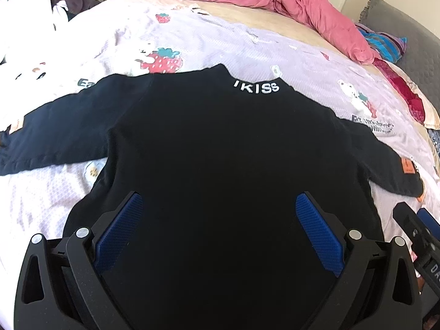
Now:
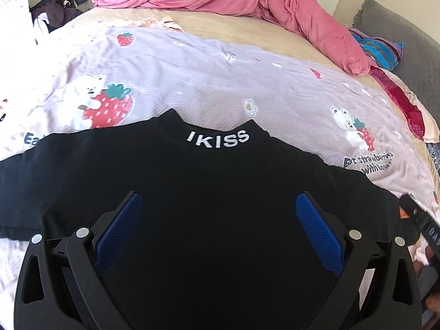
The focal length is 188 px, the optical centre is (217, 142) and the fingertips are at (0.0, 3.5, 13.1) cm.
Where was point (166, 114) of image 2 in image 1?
[216, 66]
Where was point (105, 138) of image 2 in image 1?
[166, 79]
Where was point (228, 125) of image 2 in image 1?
[262, 80]
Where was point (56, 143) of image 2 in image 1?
[118, 80]
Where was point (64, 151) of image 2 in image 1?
[126, 87]
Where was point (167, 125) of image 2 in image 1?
[218, 74]
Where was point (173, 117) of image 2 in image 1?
[222, 68]
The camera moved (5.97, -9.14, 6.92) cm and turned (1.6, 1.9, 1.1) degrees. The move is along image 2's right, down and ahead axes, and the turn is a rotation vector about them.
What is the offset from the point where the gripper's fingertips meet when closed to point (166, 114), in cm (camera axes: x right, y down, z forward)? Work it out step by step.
Match in image 1: (216, 66)
Lens distortion: small
With the camera's turn undone = (216, 66) rotated by (-1.6, -1.9, -1.1) degrees = (208, 72)
Parallax in x = 208 - 166 = 42 px
Pixels from centre = 208 - 217 = -9 px
Depth = (focal length * move right - pixels from centre * move ahead) / parallax = (188 * 5.97 - (-9) * 6.92) / 42 = (1122.36 - (-62.28)) / 42 = 1184.64 / 42 = 28.2 cm
Right of the camera ~ -7.8 cm
Down from the camera ~ -4.4 cm
From the fingertips = (right, down, depth) - fingertips = (-7.8, -4.4, 28.2) - (0.0, 3.5, 13.1) = (-7.8, -7.9, 15.1) cm
Between the fingers? no
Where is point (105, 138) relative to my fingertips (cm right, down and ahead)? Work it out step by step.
Match in image 1: (166, 79)
Lens distortion: too large to triangulate
Depth ~ 22.8 cm
Right of the camera ~ -15.6 cm
Down from the camera ~ -0.5 cm
From the fingertips = (right, down, depth) - fingertips = (-15.6, -0.5, 22.8) - (0.0, 3.5, 13.1) = (-15.6, -4.0, 9.7) cm
Between the fingers? no
